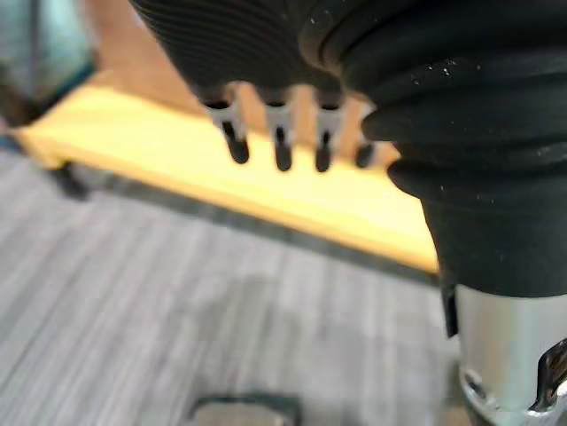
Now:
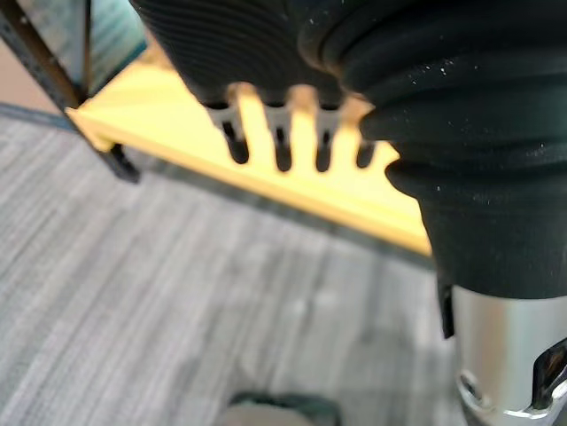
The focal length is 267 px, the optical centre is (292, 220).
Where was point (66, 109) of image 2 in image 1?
[13, 128]
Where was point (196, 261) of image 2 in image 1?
[153, 274]
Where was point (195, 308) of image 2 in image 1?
[153, 320]
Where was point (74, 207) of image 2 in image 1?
[17, 227]
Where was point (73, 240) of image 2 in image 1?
[16, 261]
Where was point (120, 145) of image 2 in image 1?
[69, 164]
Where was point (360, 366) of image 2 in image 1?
[313, 357]
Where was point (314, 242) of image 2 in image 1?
[268, 250]
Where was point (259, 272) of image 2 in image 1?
[217, 281]
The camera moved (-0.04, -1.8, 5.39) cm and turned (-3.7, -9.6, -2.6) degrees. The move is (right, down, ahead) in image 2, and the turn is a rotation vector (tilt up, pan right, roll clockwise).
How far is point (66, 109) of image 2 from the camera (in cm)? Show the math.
Same point in image 1: (13, 128)
Lens distortion: small
With the camera's turn undone = (13, 128) rotated by (3.7, 9.6, 2.6) degrees = (92, 112)
Disparity in x = 92 - 66 = 26 px
Pixels from centre = 92 - 292 = -200 px
Depth = (focal length · move right - pixels from centre · move ahead) / disparity = (267 · (-0.04) - (-200) · 5.39) / 26 = (-10.68 - (-1078)) / 26 = 1067.32 / 26 = 41.1 cm
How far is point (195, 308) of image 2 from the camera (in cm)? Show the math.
Same point in image 1: (153, 320)
Lens distortion: small
With the camera's turn undone = (153, 320) rotated by (3.7, 9.6, 2.6) degrees = (204, 290)
Disparity in y = 290 - 308 = -18 px
Pixels from centre = 290 - 220 = 70 px
Depth = (focal length · move down - pixels from centre · move ahead) / disparity = (267 · (-1.8) - 70 · 5.39) / (-18) = (-480.6 - 377.3) / (-18) = -857.9 / (-18) = 47.7 cm
